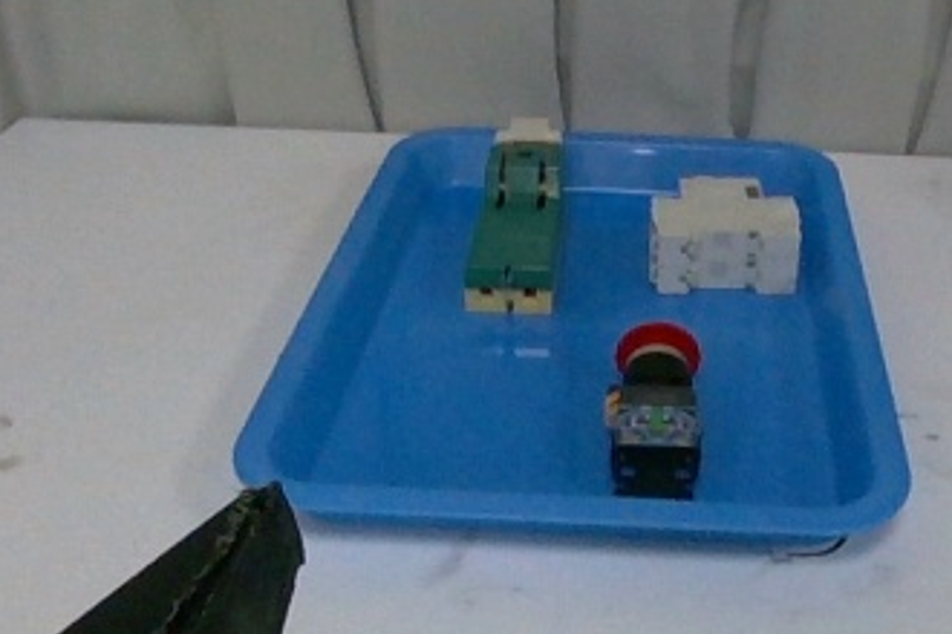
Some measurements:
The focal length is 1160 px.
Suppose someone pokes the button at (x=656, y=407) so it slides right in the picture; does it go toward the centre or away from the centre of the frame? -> Away from the centre.
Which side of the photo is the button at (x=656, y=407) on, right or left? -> Right.
